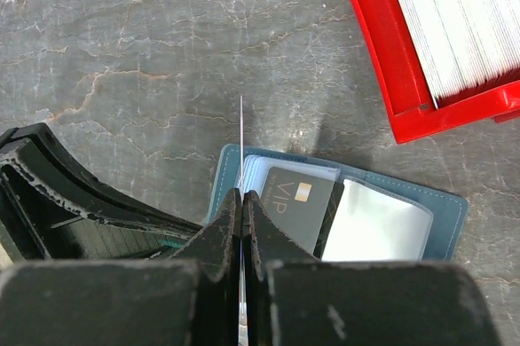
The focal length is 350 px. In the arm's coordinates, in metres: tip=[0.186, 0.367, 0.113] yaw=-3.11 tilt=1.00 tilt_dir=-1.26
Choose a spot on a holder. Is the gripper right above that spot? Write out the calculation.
Holder: at (448, 210)
Going straight down, the gripper lands at: (301, 191)
Offset right in the image ~ 0.090 m
Offset up in the image ~ -0.012 m
Image right, in the arm's axes = (cos(yaw), sin(yaw)) = (cos(-3.11), sin(-3.11)) = (-1.000, -0.032)
Image up, in the arm's axes = (-sin(yaw), cos(yaw)) = (0.032, -1.000)
Move = offset right * image right + offset up * image up = 0.090 * (-1.000, -0.032) + (-0.012) * (0.032, -1.000) = (-0.090, 0.009) m
New position = tip + move = (0.186, 0.367) + (-0.090, 0.009) = (0.096, 0.376) m
Length of the move = sqrt((-0.090)**2 + 0.009**2) = 0.090 m
Lined up (within 0.02 m)? 0.090 >= 0.02, so no
